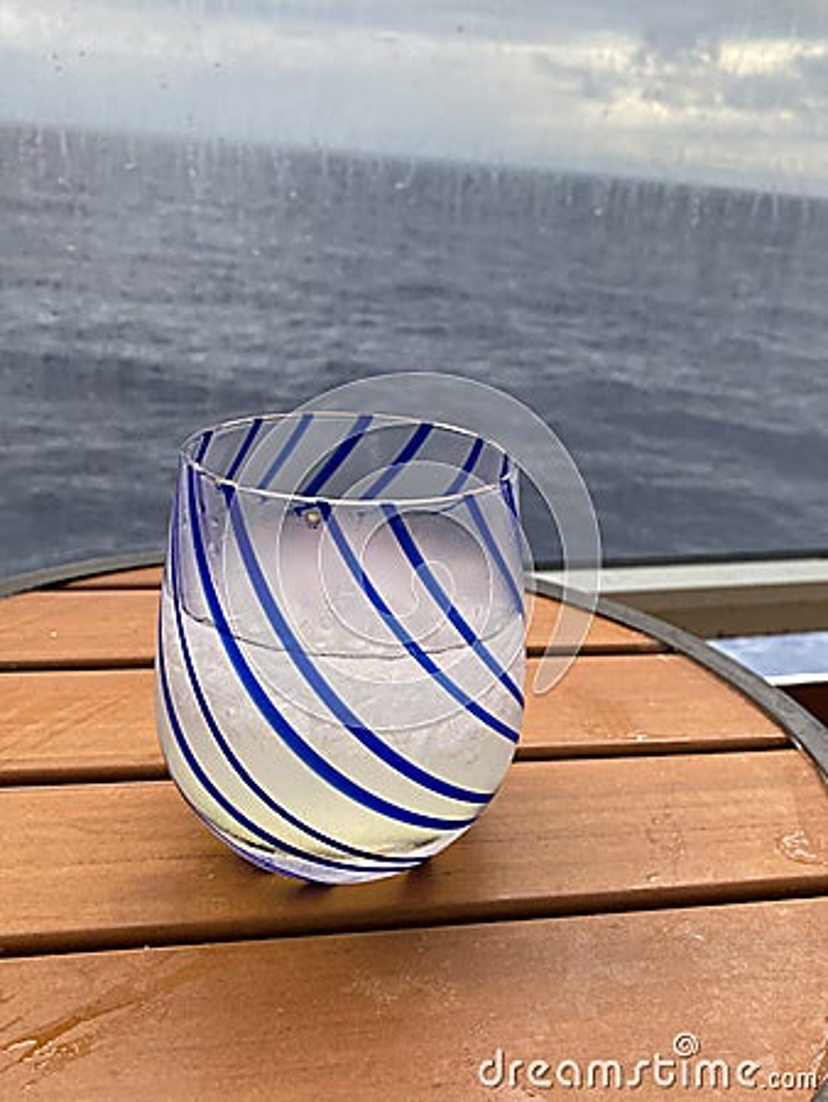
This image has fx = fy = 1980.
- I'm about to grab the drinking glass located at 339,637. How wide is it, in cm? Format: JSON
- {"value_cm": 8.8}
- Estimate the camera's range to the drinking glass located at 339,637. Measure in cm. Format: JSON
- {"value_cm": 47.8}
